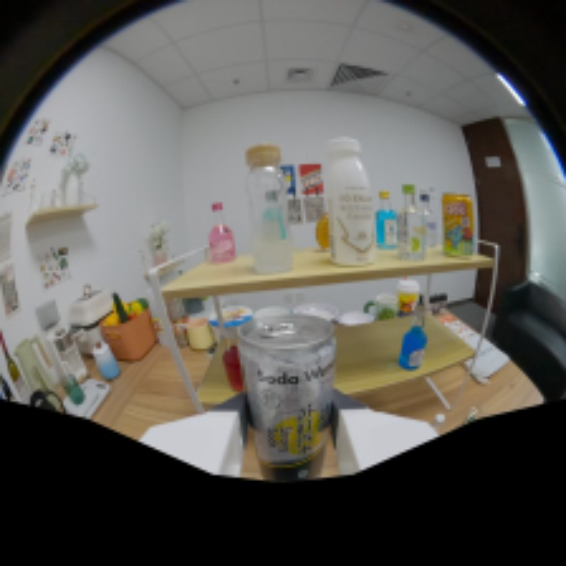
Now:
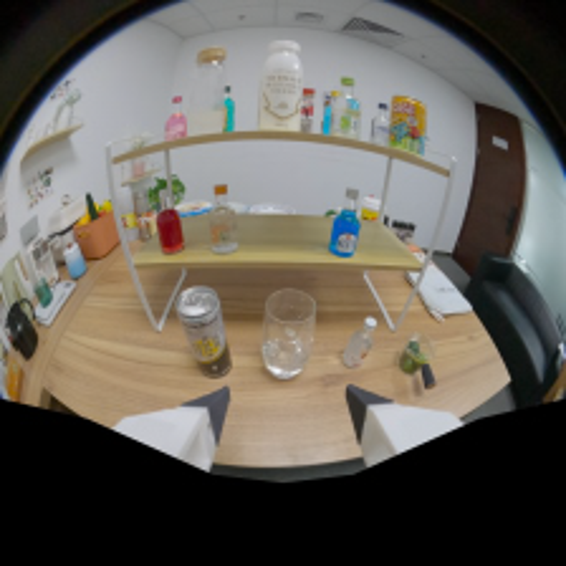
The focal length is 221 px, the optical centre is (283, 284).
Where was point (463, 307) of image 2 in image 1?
[502, 361]
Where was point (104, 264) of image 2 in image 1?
[141, 368]
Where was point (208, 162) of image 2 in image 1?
hidden
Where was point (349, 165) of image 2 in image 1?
hidden
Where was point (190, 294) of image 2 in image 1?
hidden
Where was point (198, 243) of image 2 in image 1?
hidden
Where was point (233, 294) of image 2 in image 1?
hidden
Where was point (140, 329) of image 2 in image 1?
hidden
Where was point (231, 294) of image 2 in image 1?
hidden
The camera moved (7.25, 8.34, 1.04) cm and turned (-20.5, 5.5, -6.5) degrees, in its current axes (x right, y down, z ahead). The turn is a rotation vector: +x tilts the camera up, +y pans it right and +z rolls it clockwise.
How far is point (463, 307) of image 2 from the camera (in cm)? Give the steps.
In image 1: (502, 361)
Lens distortion: too large to triangulate
Depth by eye ~ 45.3 cm
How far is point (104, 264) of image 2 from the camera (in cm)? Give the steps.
In image 1: (141, 368)
Lens distortion: too large to triangulate
Depth by eye ~ 56.8 cm
